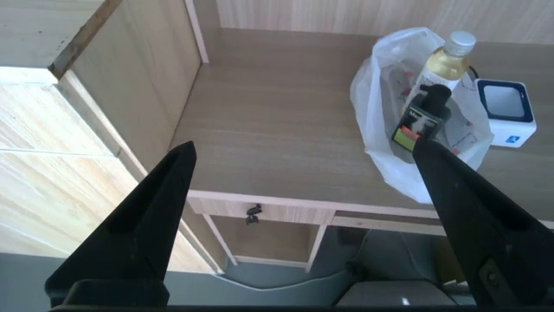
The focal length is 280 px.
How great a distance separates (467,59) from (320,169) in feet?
0.919

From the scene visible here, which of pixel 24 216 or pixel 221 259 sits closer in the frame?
pixel 24 216

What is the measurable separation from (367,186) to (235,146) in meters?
0.237

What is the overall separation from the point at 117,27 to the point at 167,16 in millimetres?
150

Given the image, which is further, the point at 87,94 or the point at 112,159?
the point at 112,159

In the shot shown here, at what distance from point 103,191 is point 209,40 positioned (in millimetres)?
379

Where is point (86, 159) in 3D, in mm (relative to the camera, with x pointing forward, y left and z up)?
(393, 255, 6)

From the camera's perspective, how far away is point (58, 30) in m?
0.294

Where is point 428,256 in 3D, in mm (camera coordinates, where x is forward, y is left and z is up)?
(1077, -573, -345)

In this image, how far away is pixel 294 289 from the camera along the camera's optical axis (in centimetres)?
102.5

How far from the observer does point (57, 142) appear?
1.200ft

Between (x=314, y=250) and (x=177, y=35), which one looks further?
(x=314, y=250)

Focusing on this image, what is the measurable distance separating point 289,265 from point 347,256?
0.221 m

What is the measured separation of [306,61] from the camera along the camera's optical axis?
652mm

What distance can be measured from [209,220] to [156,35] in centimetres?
41.1

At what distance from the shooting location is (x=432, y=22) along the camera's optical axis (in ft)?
2.157

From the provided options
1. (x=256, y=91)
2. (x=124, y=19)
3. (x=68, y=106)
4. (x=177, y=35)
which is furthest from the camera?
(x=256, y=91)

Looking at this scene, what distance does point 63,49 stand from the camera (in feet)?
0.906

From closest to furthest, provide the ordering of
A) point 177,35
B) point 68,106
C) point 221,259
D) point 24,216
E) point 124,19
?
1. point 68,106
2. point 124,19
3. point 177,35
4. point 24,216
5. point 221,259

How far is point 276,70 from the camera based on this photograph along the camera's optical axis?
2.084ft

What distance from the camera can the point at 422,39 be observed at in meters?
0.526

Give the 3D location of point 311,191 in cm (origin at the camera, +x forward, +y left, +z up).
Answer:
(47.2, -5.9, -4.6)

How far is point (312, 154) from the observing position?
1.682ft
